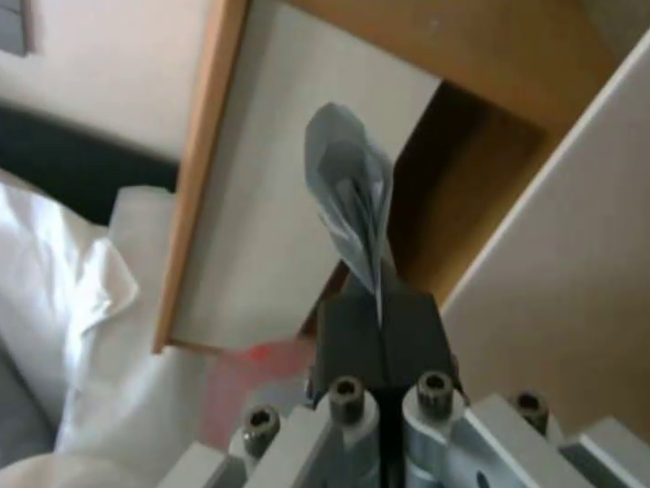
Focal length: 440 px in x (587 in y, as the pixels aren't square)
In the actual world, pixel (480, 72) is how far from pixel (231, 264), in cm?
26.5 cm

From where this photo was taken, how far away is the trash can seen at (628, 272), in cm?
25.9 cm

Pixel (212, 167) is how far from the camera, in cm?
36.1 cm

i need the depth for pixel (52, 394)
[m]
0.671 m

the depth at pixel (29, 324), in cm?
65.4 cm

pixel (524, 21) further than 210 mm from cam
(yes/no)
Yes

